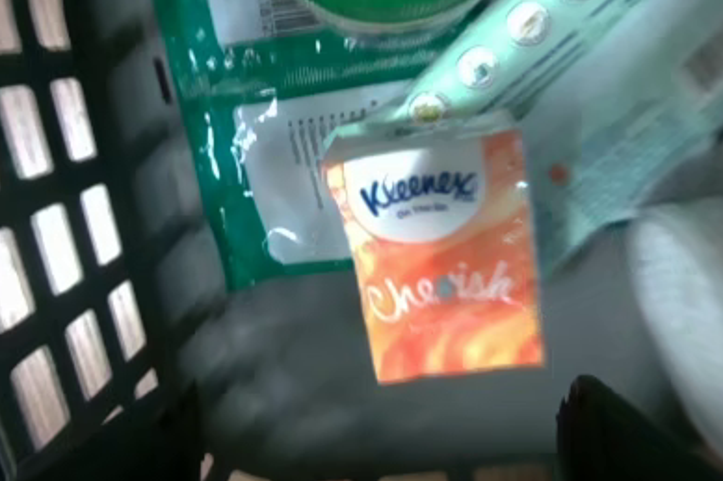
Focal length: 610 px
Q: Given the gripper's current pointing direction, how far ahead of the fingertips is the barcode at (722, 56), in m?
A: About 0.108 m, forward only.
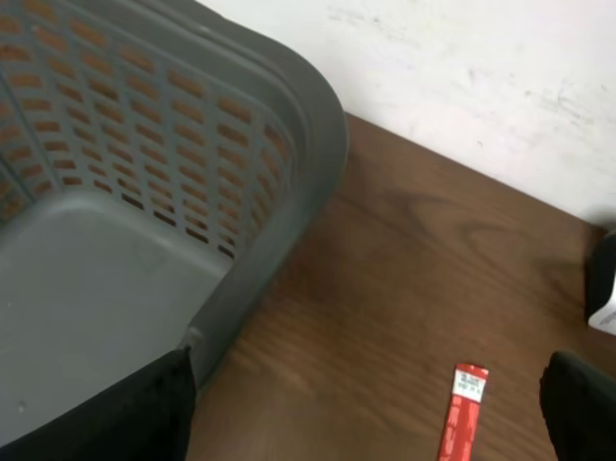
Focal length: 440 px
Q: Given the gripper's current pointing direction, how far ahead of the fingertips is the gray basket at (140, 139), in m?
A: About 0.254 m, forward only.
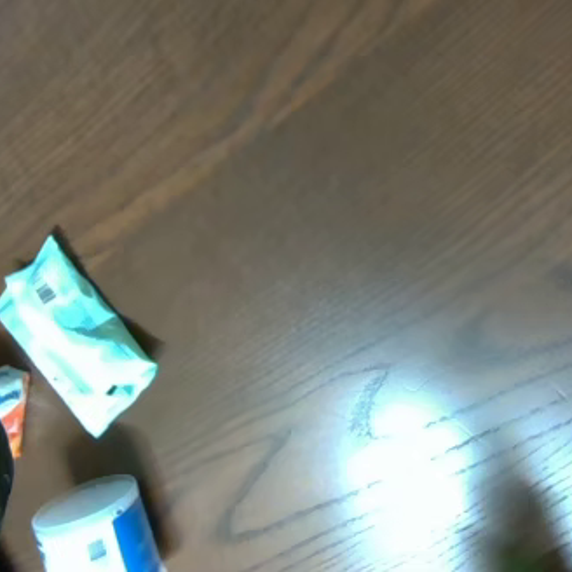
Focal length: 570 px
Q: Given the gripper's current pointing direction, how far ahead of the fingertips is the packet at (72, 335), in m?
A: About 0.276 m, forward only.
